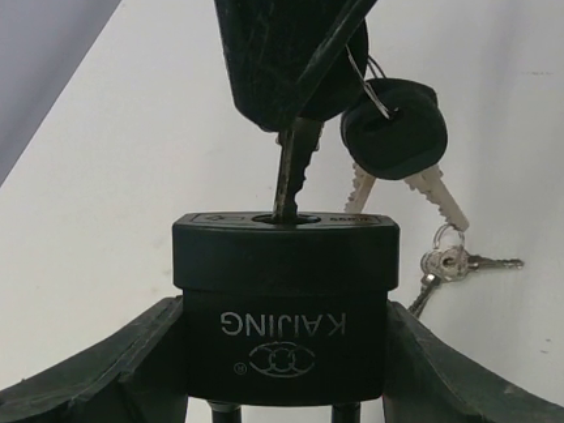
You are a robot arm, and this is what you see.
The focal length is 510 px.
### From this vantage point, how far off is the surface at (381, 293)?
around 125 mm

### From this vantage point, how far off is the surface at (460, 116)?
around 336 mm

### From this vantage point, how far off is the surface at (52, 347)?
around 372 mm

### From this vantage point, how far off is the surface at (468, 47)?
around 368 mm

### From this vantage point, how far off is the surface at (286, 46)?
around 107 mm

